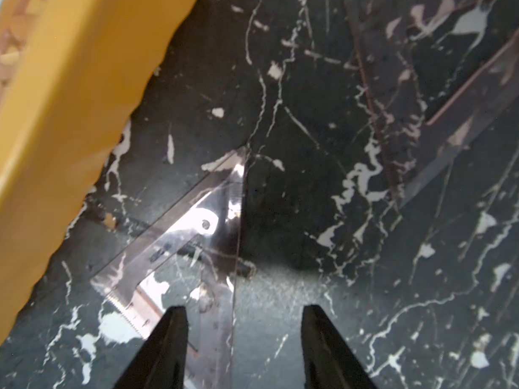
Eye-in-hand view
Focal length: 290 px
### How do I reposition the tool tip sideways and up or down so it's aimed at the small set square near (185, 243)? Measure in millimeters. Just the number. Count right and up as positive.
[-26, +6]

### gripper axis vs the large set square near (387, 98): inside 47 millimeters?
no

### How far in the gripper's pointing direction does the large set square near (387, 98) lie beyond the fingertips? Measure in millimeters. Just the number.
36

### From the fingertips, how far forward (along the gripper axis) is the small set square near (185, 243)? Measure in millimeters. Just the number.
28

